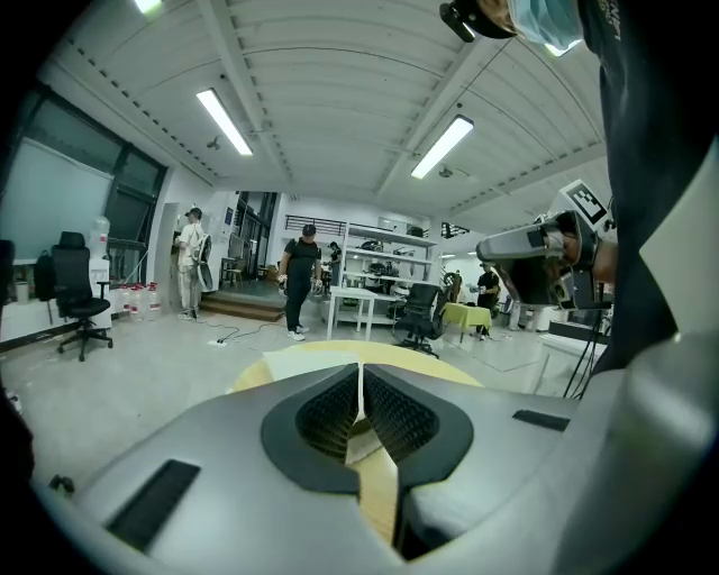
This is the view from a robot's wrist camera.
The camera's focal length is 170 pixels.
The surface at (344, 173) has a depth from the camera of three hundred six centimetres.
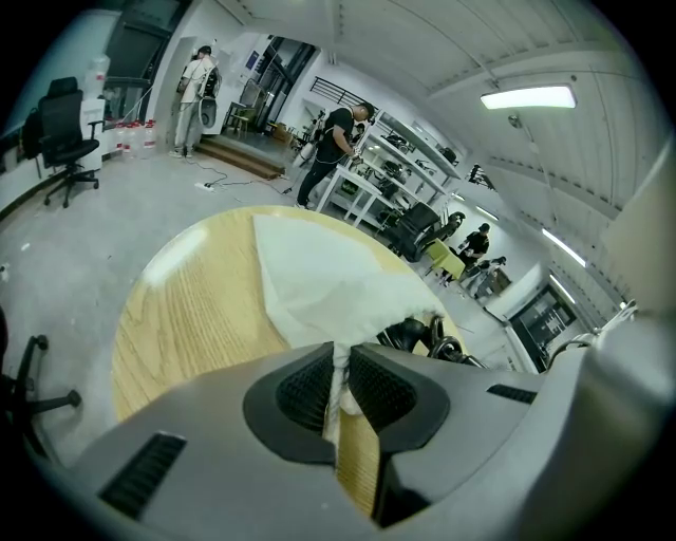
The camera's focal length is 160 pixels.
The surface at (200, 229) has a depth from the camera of eighteen centimetres.
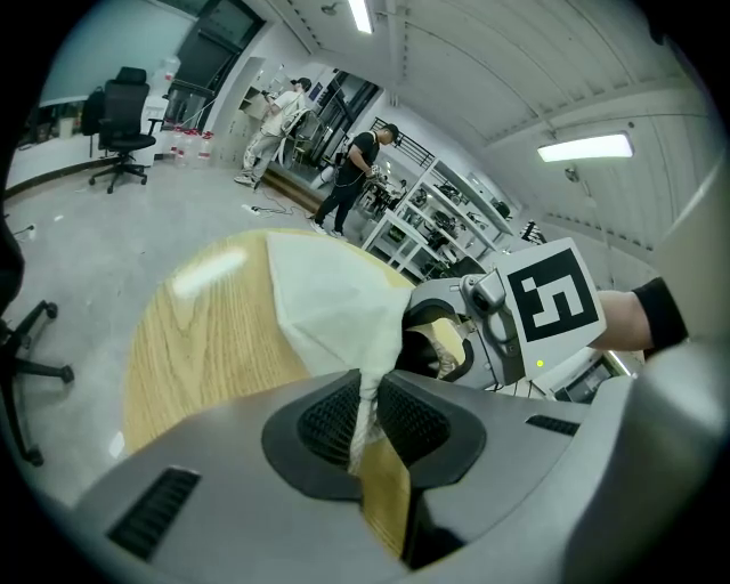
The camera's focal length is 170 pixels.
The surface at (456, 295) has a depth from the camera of sixteen centimetres.
